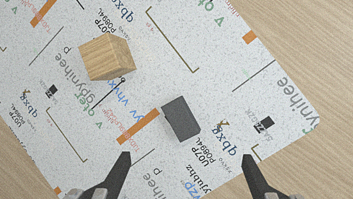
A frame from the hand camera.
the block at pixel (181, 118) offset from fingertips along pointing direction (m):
0.08
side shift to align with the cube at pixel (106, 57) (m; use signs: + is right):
-0.09
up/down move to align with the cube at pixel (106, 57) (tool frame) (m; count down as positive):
-0.06
